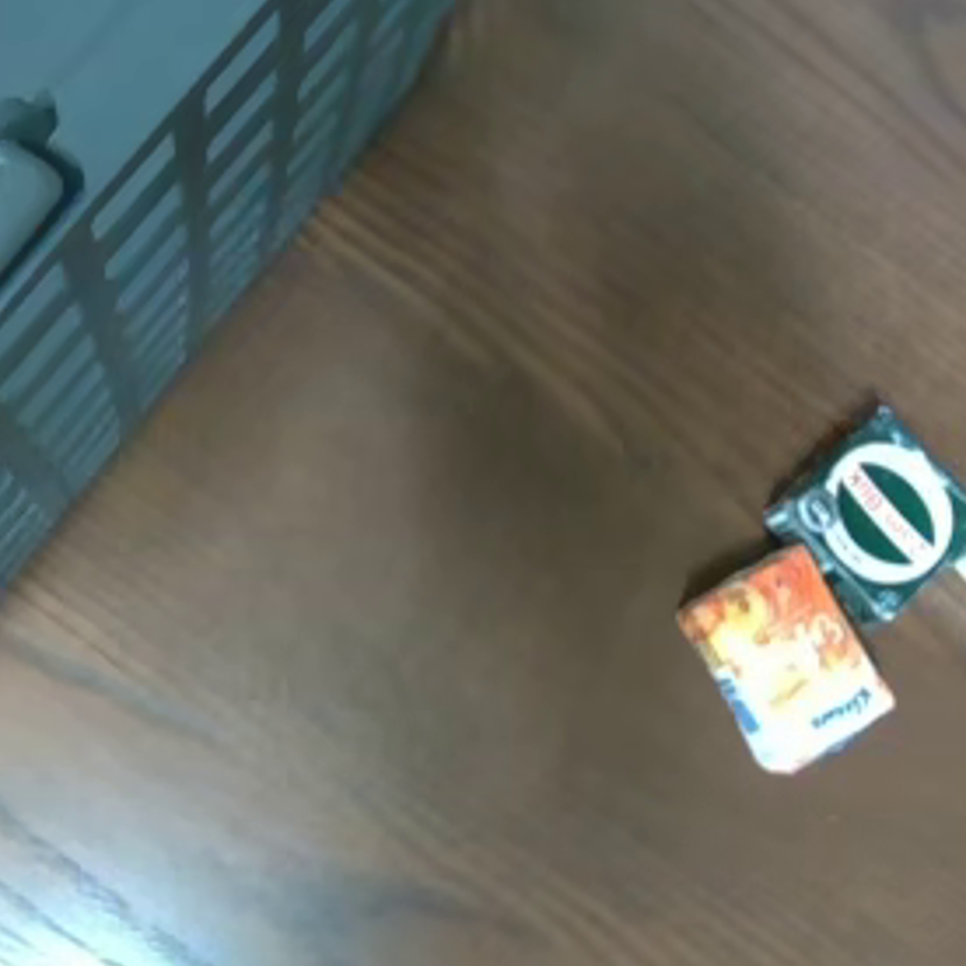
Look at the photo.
> How far is the package located at (771,631) away from the packet located at (880,512)?
7.1 centimeters
> Can the hand, opened 12 centimeters, get around the package located at (771,631)? (Y/N)
Y
> What gripper opening do I need for the packet located at (880,512)?
6.1 centimeters
